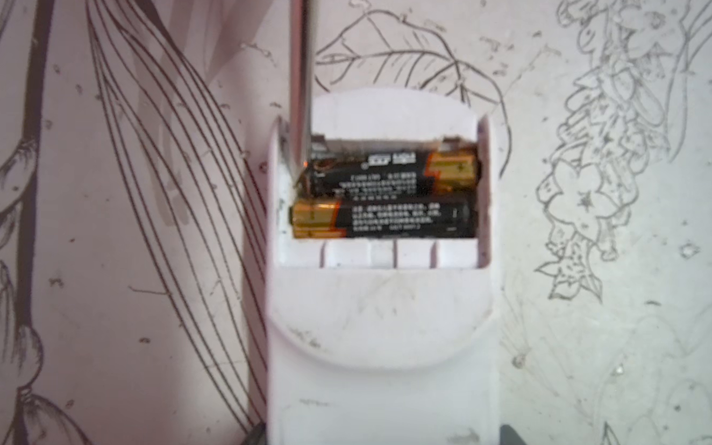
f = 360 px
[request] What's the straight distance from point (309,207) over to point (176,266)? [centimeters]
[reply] They're about 4.6cm apart.
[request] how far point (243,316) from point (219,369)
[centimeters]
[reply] Around 1.5cm.
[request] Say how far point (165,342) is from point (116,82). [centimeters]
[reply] About 7.4cm apart.
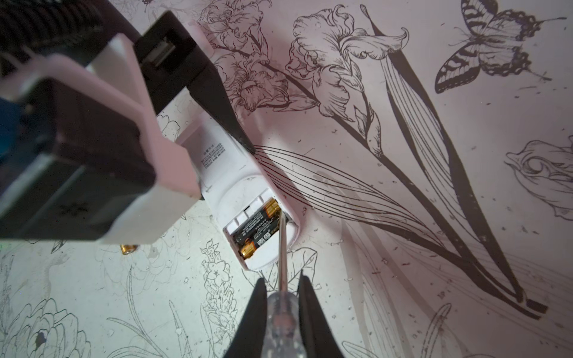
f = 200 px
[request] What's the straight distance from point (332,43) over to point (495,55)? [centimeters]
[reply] They're about 12.6cm apart.
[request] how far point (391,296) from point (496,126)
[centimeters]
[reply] Around 13.4cm.
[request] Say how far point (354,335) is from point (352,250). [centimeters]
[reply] About 5.1cm apart.
